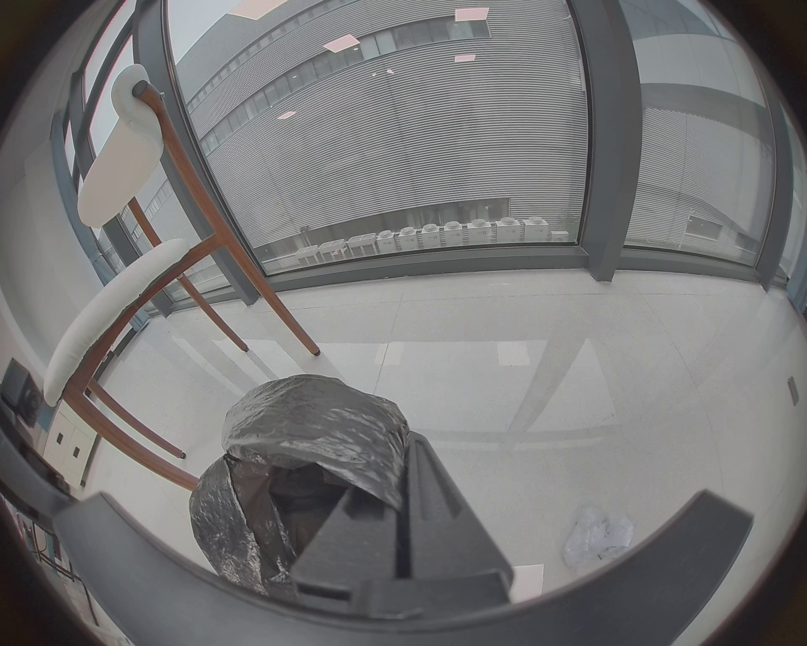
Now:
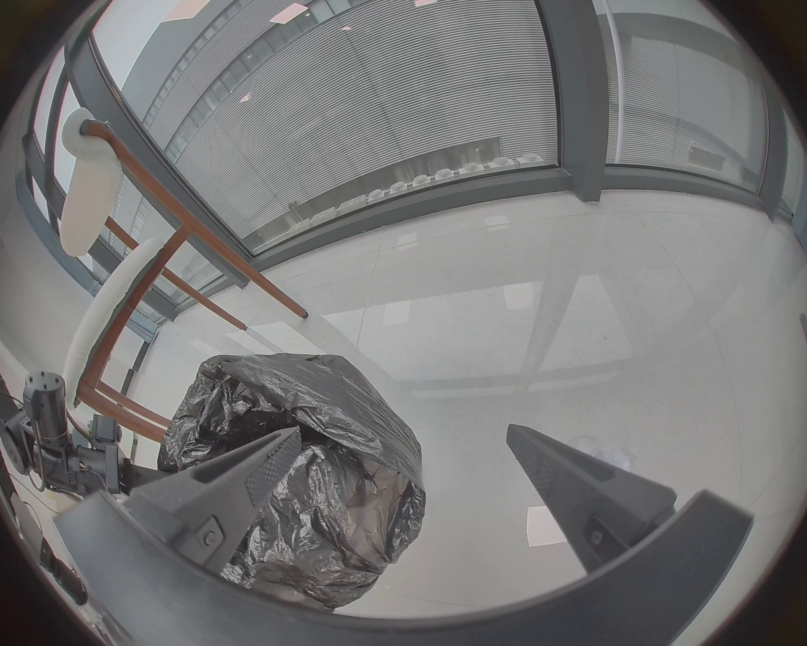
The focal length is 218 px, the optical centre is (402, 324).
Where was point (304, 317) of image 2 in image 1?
[315, 354]
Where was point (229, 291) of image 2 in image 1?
[233, 304]
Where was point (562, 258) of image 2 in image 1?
[575, 336]
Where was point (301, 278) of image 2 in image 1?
[315, 311]
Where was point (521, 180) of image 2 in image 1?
[541, 254]
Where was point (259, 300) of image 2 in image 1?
[265, 324]
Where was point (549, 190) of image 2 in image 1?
[565, 266]
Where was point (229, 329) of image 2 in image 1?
[226, 345]
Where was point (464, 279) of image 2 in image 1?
[484, 345]
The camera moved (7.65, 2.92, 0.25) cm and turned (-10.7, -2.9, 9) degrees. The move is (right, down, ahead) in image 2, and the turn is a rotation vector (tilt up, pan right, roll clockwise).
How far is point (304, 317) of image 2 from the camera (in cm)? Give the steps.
Match in image 1: (315, 354)
Lens distortion: small
Corrected for the turn = (315, 354) rotated by (10.7, 2.9, -9) degrees = (331, 325)
Parallax in x = 331 - 304 = 27 px
Pixels from centre = 331 - 402 = -71 px
Depth = (focal length * move right - pixels from centre * move ahead) / parallax = (218 * 7.65 - (-71) * 0.25) / 27 = (1667.7 - (-17.75)) / 27 = 1685.45 / 27 = 62.4 cm
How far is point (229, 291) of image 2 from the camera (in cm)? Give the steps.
Match in image 1: (233, 304)
Lens distortion: too large to triangulate
Estimated depth: about 104.9 cm
